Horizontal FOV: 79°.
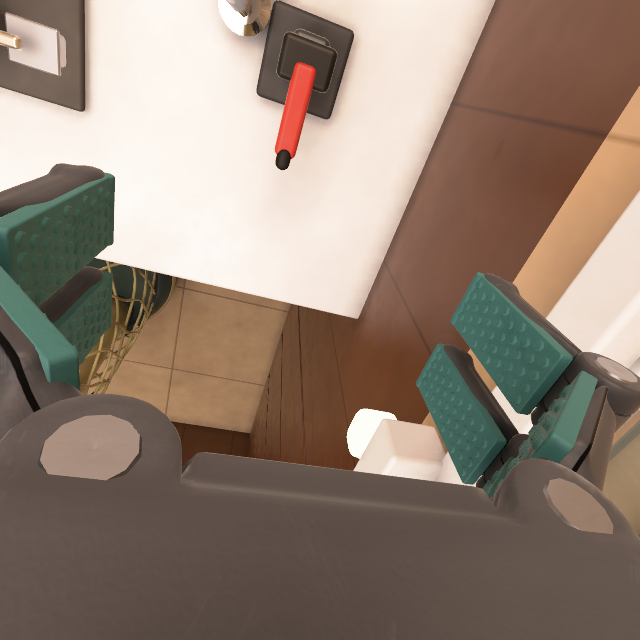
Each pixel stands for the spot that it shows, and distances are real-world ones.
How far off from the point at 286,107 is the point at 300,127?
2.9 cm

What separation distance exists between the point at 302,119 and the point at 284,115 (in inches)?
0.95

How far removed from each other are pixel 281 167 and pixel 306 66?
0.12m

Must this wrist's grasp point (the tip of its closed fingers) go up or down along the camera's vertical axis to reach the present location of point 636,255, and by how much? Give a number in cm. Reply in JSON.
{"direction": "up", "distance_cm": 2.9}

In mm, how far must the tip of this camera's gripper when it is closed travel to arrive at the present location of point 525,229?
345

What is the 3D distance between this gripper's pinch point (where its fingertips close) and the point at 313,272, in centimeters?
64.3

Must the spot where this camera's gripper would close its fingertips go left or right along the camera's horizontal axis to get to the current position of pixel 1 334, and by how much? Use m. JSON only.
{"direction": "left", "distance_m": 0.029}

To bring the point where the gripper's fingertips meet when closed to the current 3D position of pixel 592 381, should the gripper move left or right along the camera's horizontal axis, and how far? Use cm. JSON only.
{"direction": "right", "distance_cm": 6.8}

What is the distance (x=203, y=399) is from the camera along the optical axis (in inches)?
85.24

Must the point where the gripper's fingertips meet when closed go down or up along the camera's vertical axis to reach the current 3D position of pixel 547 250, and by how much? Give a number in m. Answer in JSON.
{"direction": "up", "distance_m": 0.056}

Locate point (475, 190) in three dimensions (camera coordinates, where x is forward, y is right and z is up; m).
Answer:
(0.491, 0.198, 0.165)

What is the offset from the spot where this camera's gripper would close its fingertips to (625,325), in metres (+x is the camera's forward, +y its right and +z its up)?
(0.091, 0.183, -0.010)

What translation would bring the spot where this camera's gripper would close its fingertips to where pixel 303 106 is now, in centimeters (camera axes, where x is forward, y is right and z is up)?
(37.3, -1.3, 27.1)

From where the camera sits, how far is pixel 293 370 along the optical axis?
4.683 feet

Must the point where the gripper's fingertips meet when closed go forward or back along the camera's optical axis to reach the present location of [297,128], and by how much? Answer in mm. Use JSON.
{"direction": "forward", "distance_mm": 386}

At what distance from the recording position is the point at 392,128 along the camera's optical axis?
632mm

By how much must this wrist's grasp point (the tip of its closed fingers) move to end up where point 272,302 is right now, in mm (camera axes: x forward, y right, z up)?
(1724, -220, 77)

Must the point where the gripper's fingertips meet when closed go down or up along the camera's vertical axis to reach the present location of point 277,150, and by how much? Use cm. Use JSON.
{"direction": "up", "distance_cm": 22.6}

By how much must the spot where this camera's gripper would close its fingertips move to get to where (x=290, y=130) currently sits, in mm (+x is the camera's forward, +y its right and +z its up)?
(387, -31, 247)

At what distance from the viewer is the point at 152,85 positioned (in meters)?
0.58
